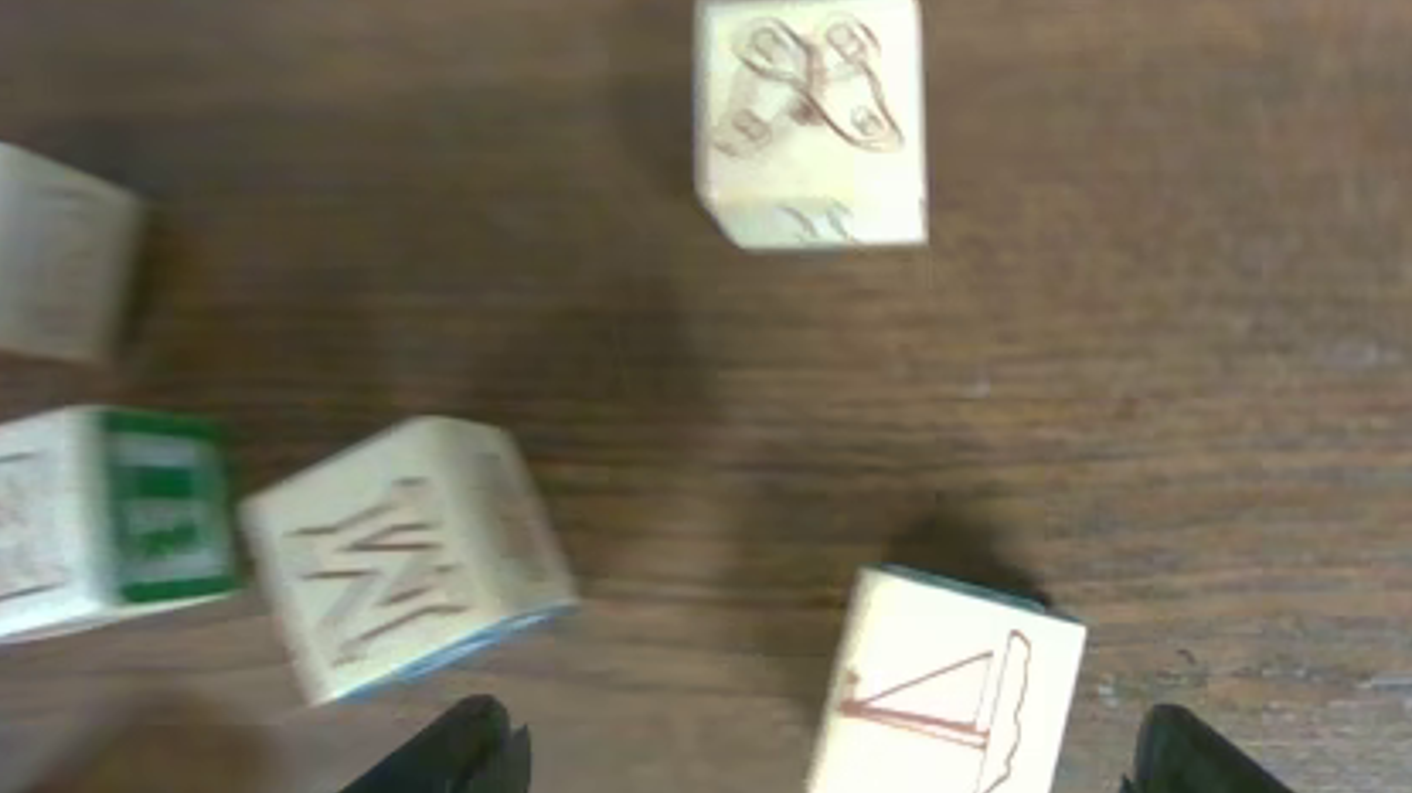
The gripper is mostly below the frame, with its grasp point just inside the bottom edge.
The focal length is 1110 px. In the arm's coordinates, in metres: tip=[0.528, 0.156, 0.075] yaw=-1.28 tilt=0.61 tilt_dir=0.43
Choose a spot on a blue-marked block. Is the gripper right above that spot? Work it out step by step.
Blue-marked block: at (406, 556)
Going straight down, the gripper lands at: (852, 691)
Offset right in the image: about -0.061 m
Offset up in the image: about 0.016 m
Image right, in the arm's axes = (cos(yaw), sin(yaw)) = (cos(-1.28), sin(-1.28)) = (0.287, -0.958)
Image up, in the arm's axes = (-sin(yaw), cos(yaw)) = (0.958, 0.287)
Move = offset right * image right + offset up * image up = -0.061 * (0.287, -0.958) + 0.016 * (0.958, 0.287) = (-0.002, 0.063) m
Target = tip + move = (0.528, 0.156) + (-0.002, 0.063) = (0.526, 0.219) m
Distance to move = sqrt((-0.002)^2 + 0.063^2) = 0.063 m
Lined up (within 0.02 m)? 0.063 >= 0.02, so no
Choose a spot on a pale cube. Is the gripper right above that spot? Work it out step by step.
Pale cube: at (811, 114)
Going straight down, the gripper lands at: (852, 691)
Offset right in the image: about -0.006 m
Offset up in the image: about 0.078 m
Image right, in the arm's axes = (cos(yaw), sin(yaw)) = (cos(-1.28), sin(-1.28)) = (0.287, -0.958)
Image up, in the arm's axes = (-sin(yaw), cos(yaw)) = (0.958, 0.287)
Move = offset right * image right + offset up * image up = -0.006 * (0.287, -0.958) + 0.078 * (0.958, 0.287) = (0.073, 0.028) m
Target = tip + move = (0.528, 0.156) + (0.073, 0.028) = (0.601, 0.184) m
Distance to move = sqrt(0.073^2 + 0.028^2) = 0.078 m
Lined up (within 0.02 m)? 0.078 >= 0.02, so no
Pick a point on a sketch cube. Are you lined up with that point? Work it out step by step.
Sketch cube: at (950, 709)
Going straight down, the gripper lands at: (852, 691)
Offset right in the image: about 0.012 m
Offset up in the image: about -0.002 m
Image right, in the arm's axes = (cos(yaw), sin(yaw)) = (cos(-1.28), sin(-1.28)) = (0.287, -0.958)
Image up, in the arm's axes = (-sin(yaw), cos(yaw)) = (0.958, 0.287)
Move = offset right * image right + offset up * image up = 0.012 * (0.287, -0.958) + (-0.002) * (0.958, 0.287) = (0.002, -0.012) m
Target = tip + move = (0.528, 0.156) + (0.002, -0.012) = (0.530, 0.144) m
Distance to move = sqrt(0.002^2 + (-0.012)^2) = 0.012 m
Lined up (within 0.02 m)? 0.012 < 0.02, so yes
